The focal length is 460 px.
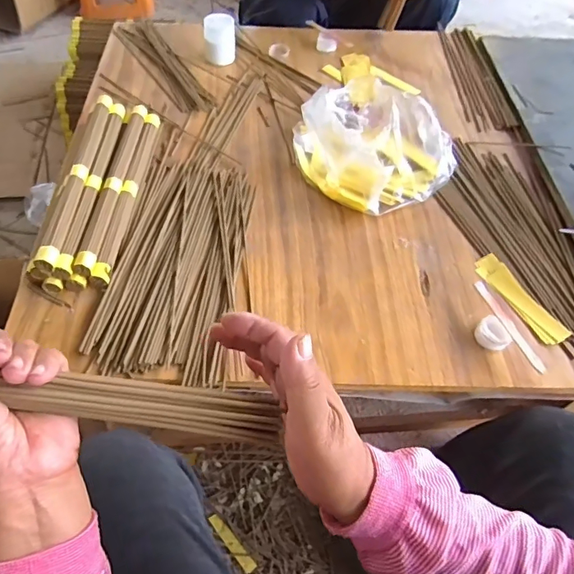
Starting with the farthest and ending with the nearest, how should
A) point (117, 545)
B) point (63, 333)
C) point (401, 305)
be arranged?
point (401, 305) → point (63, 333) → point (117, 545)

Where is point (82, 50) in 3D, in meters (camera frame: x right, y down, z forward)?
(-0.560, -0.641, 1.243)

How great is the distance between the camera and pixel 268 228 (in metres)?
0.626

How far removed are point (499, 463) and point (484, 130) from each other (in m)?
0.535

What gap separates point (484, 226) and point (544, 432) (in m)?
0.288

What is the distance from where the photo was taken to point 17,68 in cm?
151.1

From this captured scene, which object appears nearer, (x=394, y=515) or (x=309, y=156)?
(x=394, y=515)

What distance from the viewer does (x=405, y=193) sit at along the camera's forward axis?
674mm

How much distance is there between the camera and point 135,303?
52.6cm

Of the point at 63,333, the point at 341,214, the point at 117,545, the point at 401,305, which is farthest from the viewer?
the point at 341,214

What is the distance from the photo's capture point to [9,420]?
0.773 feet

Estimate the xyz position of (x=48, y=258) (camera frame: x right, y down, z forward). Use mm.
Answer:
(-267, -31, 497)

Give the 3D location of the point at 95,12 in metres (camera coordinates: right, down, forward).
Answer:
(-0.727, -1.031, 1.734)

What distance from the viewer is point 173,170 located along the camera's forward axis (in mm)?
666

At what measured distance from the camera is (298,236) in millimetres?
624

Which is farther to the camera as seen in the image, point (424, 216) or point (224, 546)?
point (224, 546)

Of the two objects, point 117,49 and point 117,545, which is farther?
point 117,49

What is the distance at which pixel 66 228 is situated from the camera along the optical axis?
0.534 m

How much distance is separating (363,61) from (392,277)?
479mm

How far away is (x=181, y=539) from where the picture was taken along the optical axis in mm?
417

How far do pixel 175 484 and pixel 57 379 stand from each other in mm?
247

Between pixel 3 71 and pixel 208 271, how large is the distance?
4.652 ft

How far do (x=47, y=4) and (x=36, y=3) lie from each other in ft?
0.173
